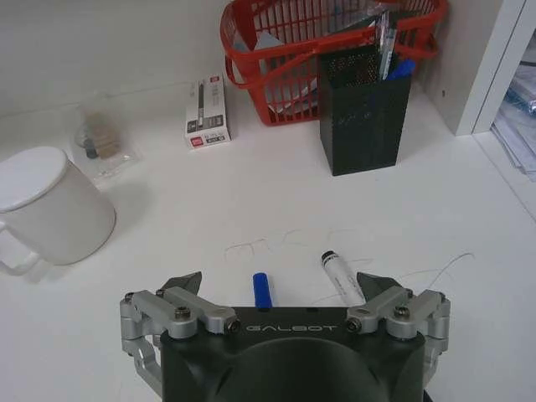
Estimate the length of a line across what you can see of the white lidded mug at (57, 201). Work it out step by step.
True span: about 12.1 cm
Edge pixels: (57, 148), (57, 264)
Apparent span = 264 - 148 = 116 px
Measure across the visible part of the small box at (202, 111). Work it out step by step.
True span: about 5.8 cm
Edge pixels: (186, 114), (226, 109)
Apparent span = sqrt((226 - 186)^2 + (114 - 109)^2) = 40 px
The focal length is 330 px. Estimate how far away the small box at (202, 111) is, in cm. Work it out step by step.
Depth = focal length * true span / apparent span = 330 * 5.8 / 40 = 47.9 cm
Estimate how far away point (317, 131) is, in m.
0.426
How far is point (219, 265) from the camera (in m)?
0.324
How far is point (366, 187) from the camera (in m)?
0.355
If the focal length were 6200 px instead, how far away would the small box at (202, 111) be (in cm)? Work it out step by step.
Depth = focal length * true span / apparent span = 6200 * 5.8 / 40 = 899.0 cm
